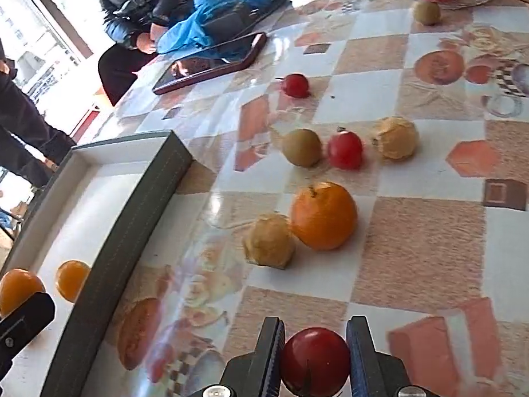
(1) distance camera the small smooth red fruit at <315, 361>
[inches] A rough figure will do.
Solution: Depth: 4 in.
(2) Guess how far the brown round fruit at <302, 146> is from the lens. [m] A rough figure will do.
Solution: Approximately 0.22 m.
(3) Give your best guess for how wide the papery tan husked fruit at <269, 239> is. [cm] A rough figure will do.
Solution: 3 cm
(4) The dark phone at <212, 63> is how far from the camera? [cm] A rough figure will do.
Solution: 38 cm.
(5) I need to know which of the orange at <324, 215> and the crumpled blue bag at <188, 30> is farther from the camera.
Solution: The crumpled blue bag is farther.
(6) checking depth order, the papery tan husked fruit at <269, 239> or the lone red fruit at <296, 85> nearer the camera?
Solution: The papery tan husked fruit is closer.
